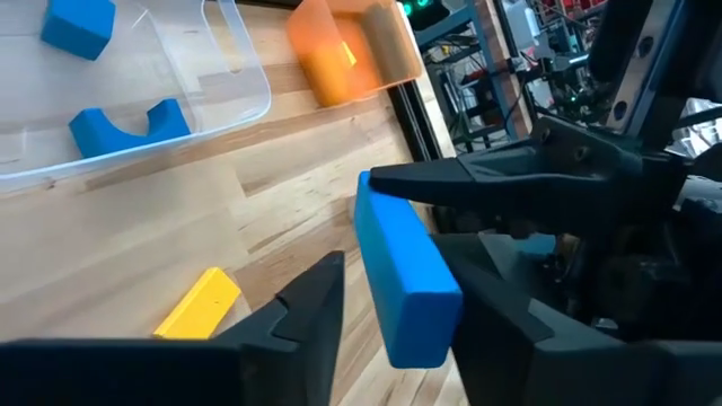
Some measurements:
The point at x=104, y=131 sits 21.9 centimetres from the camera.
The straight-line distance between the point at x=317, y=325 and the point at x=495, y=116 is 284.1 centimetres.
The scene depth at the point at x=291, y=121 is 39.6 centimetres.
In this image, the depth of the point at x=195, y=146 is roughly 30.1 centimetres.
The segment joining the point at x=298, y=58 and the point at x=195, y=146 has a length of 18.6 centimetres.
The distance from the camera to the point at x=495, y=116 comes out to 265.0 centimetres.
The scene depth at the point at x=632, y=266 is 12.8 centimetres.
